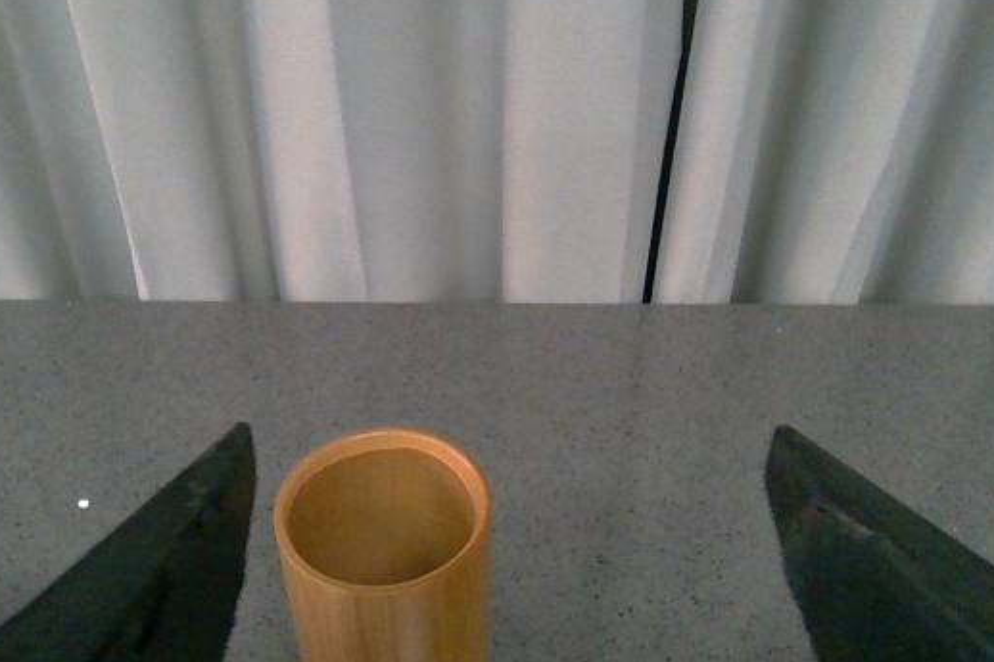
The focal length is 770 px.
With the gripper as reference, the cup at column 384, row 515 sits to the left.
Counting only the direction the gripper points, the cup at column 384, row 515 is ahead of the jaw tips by 6 inches.
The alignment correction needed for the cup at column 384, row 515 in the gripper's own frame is 1 inch to the left and 7 inches down.
